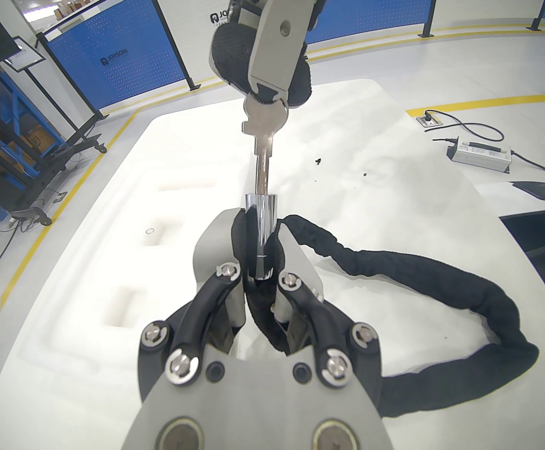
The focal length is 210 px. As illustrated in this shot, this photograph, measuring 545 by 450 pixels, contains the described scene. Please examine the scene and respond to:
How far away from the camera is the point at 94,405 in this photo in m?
0.17

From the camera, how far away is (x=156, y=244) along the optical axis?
256 mm

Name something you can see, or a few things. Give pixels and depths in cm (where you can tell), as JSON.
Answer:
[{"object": "silver key", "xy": [264, 140], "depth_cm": 11.6}, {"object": "black fabric-covered chain lock", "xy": [426, 273]}]

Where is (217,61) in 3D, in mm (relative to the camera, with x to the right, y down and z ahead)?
(-22, -85, 99)

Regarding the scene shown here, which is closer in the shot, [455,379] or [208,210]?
[455,379]

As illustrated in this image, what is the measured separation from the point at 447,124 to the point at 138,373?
6.005 ft

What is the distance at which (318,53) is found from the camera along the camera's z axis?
244.4 centimetres

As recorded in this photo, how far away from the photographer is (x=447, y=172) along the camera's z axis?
0.26m

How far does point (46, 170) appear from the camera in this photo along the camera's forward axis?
1802mm

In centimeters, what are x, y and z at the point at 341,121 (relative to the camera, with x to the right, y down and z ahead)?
(15.8, -21.1, 39.0)

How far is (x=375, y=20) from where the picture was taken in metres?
2.14

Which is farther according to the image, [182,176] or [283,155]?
[283,155]

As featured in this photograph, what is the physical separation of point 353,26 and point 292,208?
319.4 centimetres

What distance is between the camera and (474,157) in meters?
0.95

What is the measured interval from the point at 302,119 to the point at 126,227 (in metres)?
0.38

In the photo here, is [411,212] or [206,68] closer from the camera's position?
[411,212]

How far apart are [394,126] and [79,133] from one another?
3532mm

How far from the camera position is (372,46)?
7.422 ft
